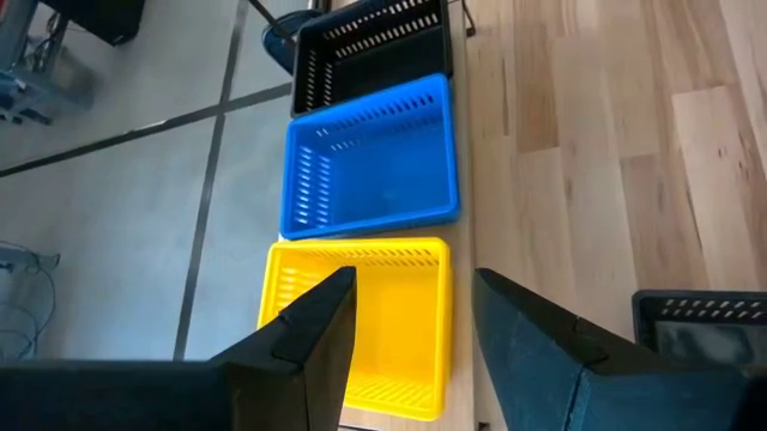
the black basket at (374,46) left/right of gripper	left
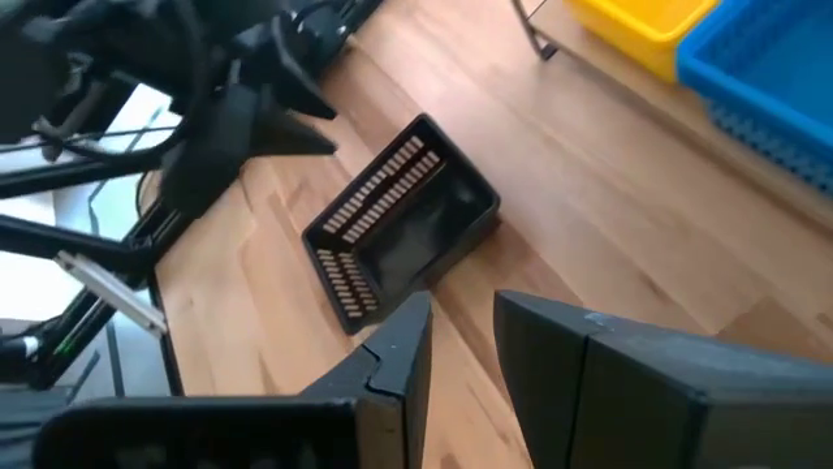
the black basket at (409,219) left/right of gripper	left
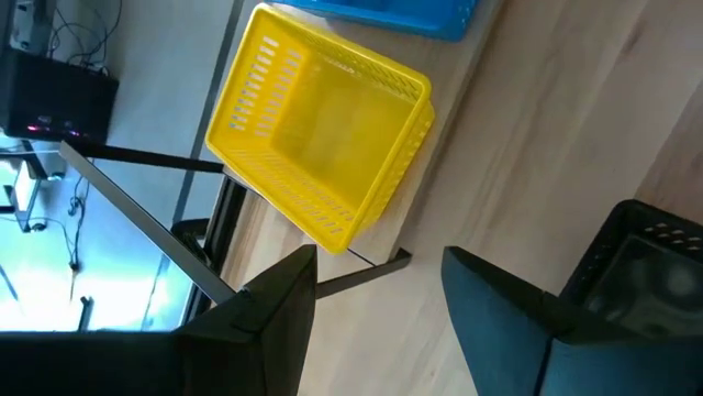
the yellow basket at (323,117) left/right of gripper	left
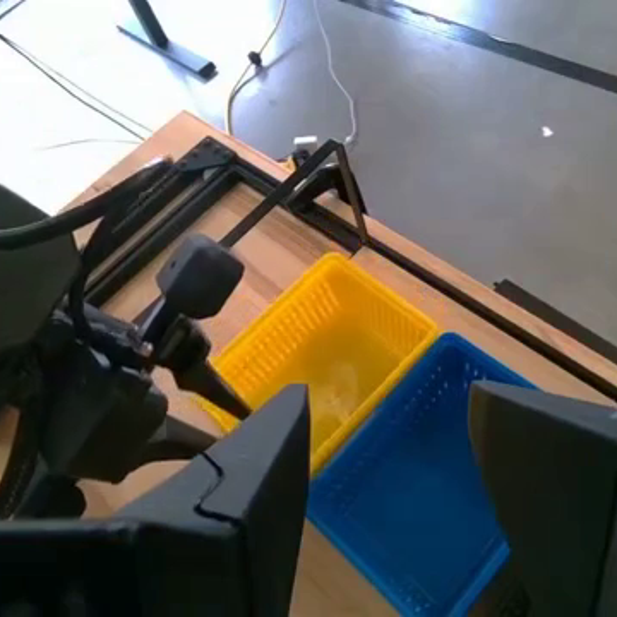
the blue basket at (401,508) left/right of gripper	right
